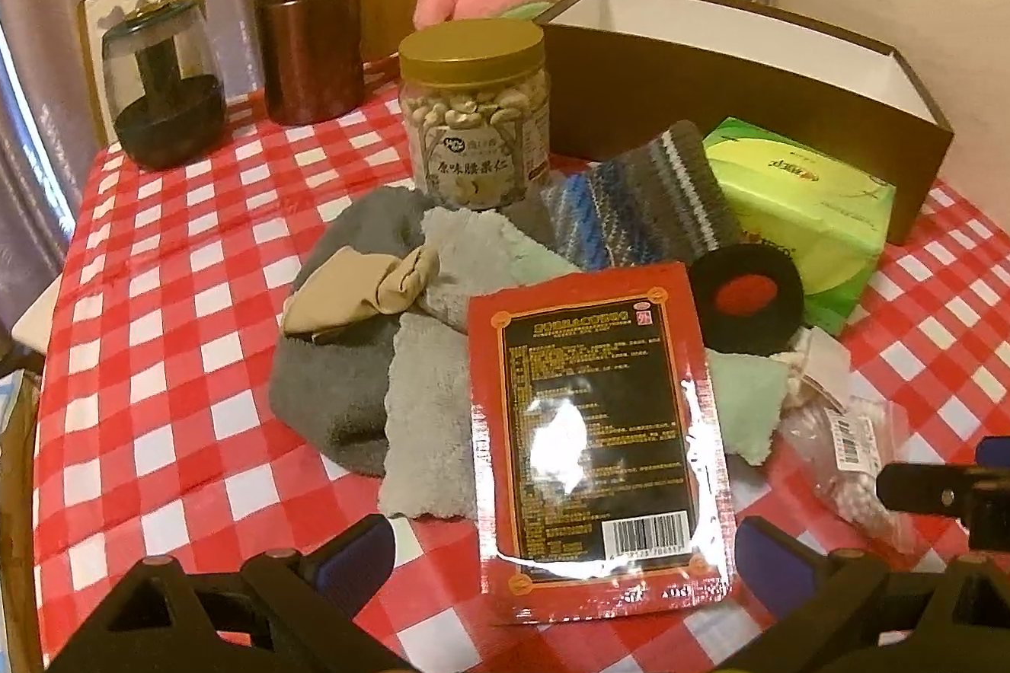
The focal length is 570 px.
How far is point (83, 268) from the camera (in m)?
0.347
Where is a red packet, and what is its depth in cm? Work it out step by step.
Pixel: (599, 449)
Edge pixels: (474, 457), (719, 432)
Span in pixels = sqrt((719 - 474)**2 + (457 - 432)**2) = 246 px
True span ~ 10.9 cm
Distance = focal length * true span / span in pixels = 570 * 10.9 / 246 = 25.3 cm
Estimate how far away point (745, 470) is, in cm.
28.2
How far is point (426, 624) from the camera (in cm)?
22.2
